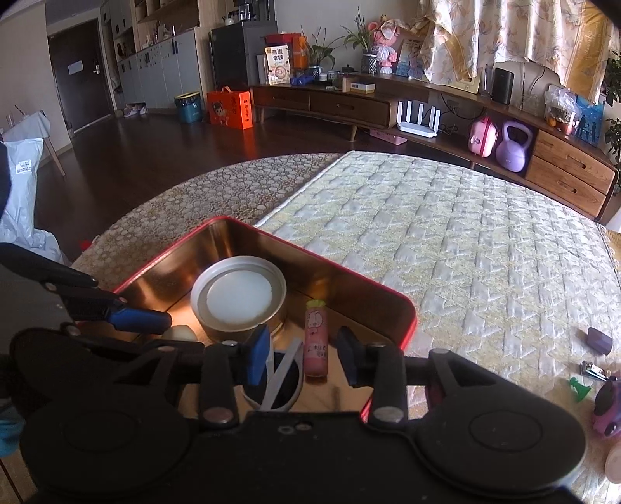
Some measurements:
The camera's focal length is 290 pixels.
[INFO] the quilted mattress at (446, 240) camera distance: 30 cm
